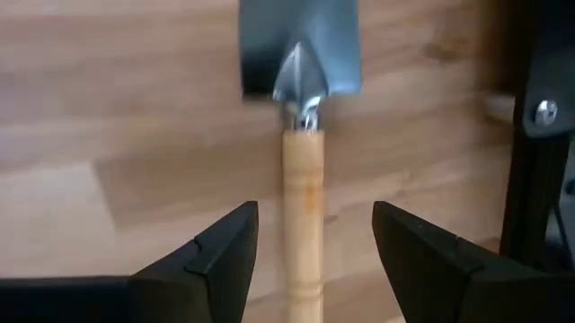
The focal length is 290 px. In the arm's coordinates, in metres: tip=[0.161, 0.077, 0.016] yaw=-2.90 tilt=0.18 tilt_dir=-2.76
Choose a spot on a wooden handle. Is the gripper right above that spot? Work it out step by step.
Wooden handle: pixel (302, 143)
Going straight down, the gripper lands at: (311, 192)
Error right in the picture ≈ -0.003 m
Error up in the picture ≈ 0.020 m
Picture right, in the arm's axes = (cos(yaw), sin(yaw)) = (cos(-2.90), sin(-2.90)) = (-0.971, -0.239)
Picture up, in the arm's axes = (-sin(yaw), cos(yaw)) = (0.239, -0.971)
Move = error right × picture right + error up × picture up = -0.003 × (-0.971, -0.239) + 0.020 × (0.239, -0.971) = (0.008, -0.019) m
Target = tip + move = (0.161, 0.077) + (0.008, -0.019) = (0.169, 0.058) m
Distance to move = √(0.008² + (-0.019)²) = 0.021 m
Lined up (within 0.02 m)? 0.021 ≥ 0.02, so no
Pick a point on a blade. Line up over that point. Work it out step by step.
Blade: pixel (300, 88)
Going straight down, the gripper lands at: (311, 192)
Error right in the picture ≈ -0.004 m
Error up in the picture ≈ 0.042 m
Picture right, in the arm's axes = (cos(yaw), sin(yaw)) = (cos(-2.90), sin(-2.90)) = (-0.971, -0.239)
Picture up, in the arm's axes = (-sin(yaw), cos(yaw)) = (0.239, -0.971)
Move = error right × picture right + error up × picture up = -0.004 × (-0.971, -0.239) + 0.042 × (0.239, -0.971) = (0.014, -0.040) m
Target = tip + move = (0.161, 0.077) + (0.014, -0.040) = (0.175, 0.037) m
Distance to move = √(0.014² + (-0.040)²) = 0.042 m
Lined up to begin with (within 0.02 m)? 0.042 ≥ 0.02, so no
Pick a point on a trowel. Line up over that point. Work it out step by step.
Trowel: pixel (298, 32)
Going straight down, the gripper lands at: (311, 192)
Error right in the picture ≈ -0.004 m
Error up in the picture ≈ 0.064 m
Picture right, in the arm's axes = (cos(yaw), sin(yaw)) = (cos(-2.90), sin(-2.90)) = (-0.971, -0.239)
Picture up, in the arm's axes = (-sin(yaw), cos(yaw)) = (0.239, -0.971)
Move = error right × picture right + error up × picture up = -0.004 × (-0.971, -0.239) + 0.064 × (0.239, -0.971) = (0.019, -0.061) m
Target = tip + move = (0.161, 0.077) + (0.019, -0.061) = (0.180, 0.016) m
Distance to move = √(0.019² + (-0.061)²) = 0.064 m
Lined up to begin with (within 0.02 m)? 0.064 ≥ 0.02, so no
